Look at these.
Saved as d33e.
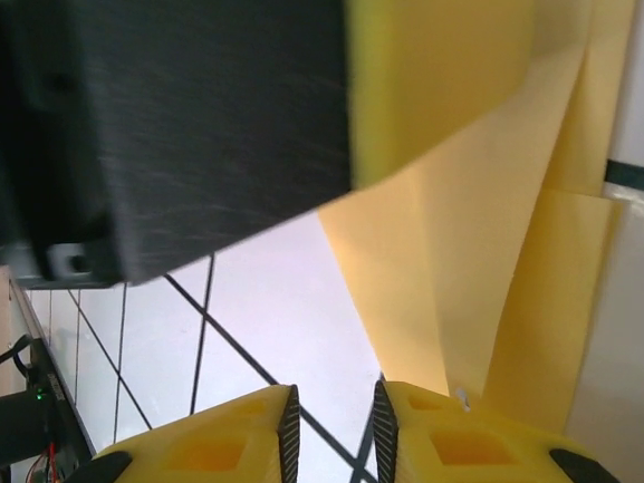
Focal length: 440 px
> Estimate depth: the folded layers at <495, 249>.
97 millimeters
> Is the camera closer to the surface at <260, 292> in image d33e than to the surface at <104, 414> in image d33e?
Yes
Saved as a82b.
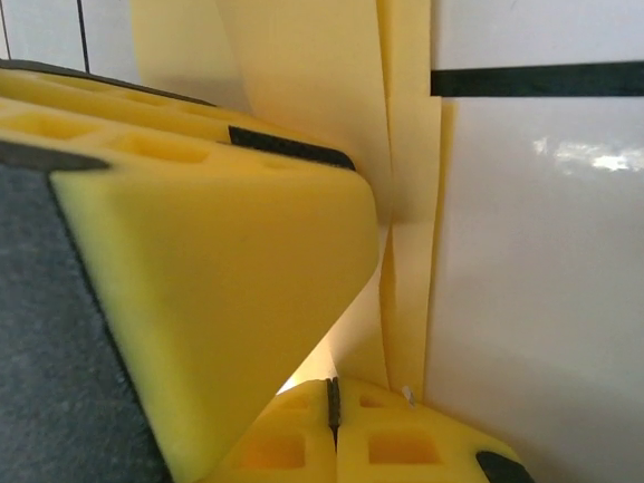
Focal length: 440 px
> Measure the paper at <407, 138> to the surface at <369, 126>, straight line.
8 millimeters
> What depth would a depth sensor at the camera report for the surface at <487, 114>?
62 millimeters
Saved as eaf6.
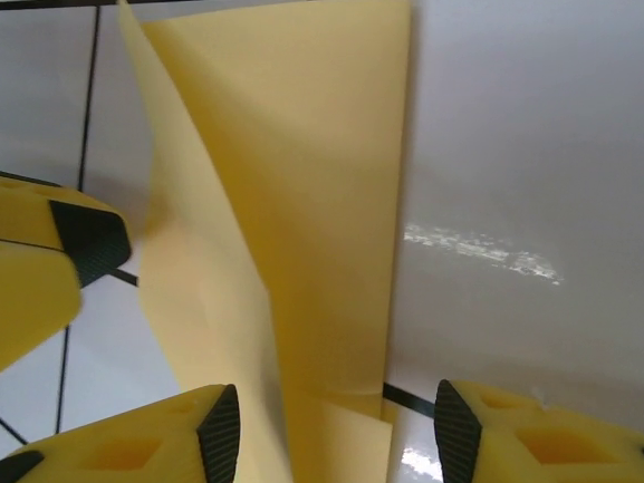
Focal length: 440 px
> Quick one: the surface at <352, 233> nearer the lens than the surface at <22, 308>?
No
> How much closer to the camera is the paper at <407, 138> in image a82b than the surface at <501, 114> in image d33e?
22 millimeters
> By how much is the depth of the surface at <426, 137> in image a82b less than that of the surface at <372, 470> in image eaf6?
46 millimeters
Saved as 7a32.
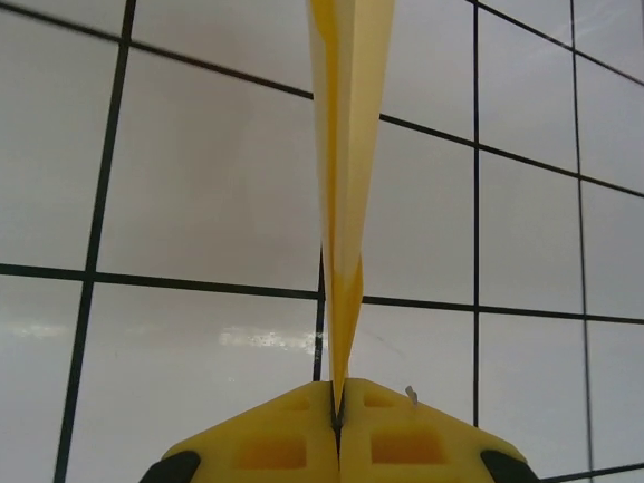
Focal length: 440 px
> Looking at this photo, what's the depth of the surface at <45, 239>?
165 millimeters
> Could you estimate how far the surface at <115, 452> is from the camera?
166 millimeters
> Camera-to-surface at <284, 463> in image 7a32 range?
71 millimeters
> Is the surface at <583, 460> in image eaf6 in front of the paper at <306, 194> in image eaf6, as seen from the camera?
Yes
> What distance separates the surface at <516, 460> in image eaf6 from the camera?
60 millimeters
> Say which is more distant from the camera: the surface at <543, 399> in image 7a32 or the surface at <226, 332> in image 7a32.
The surface at <543, 399> in image 7a32
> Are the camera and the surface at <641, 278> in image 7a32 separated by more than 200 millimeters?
Yes
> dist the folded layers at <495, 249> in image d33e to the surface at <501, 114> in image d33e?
29 millimeters
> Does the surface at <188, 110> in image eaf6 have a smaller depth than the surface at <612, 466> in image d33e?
No
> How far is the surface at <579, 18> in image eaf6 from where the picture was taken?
87 millimeters
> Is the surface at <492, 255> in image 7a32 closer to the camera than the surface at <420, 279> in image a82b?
No
